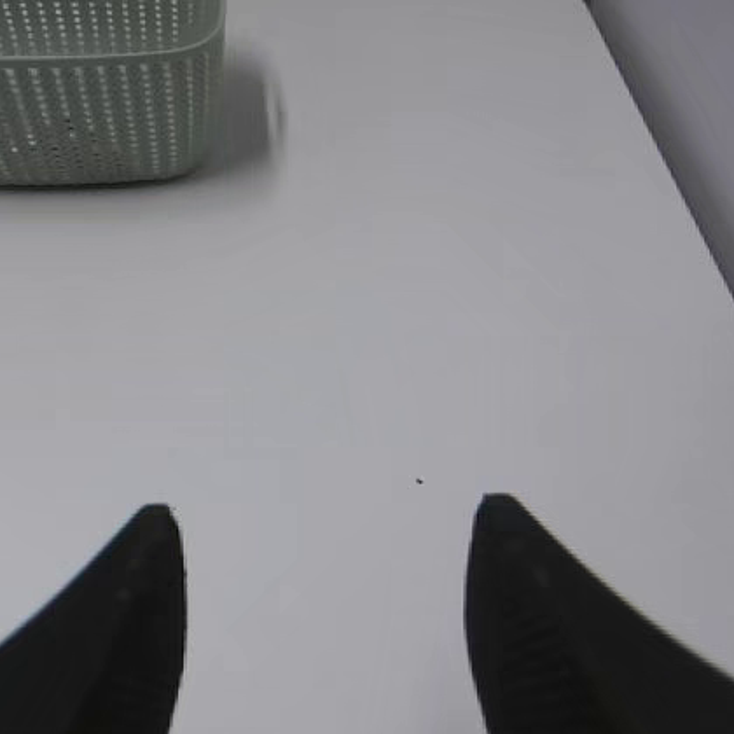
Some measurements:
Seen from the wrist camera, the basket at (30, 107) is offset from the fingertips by 15.0 centimetres left.
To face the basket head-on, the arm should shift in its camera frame up.
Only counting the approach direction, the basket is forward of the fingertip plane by 37.6 centimetres.
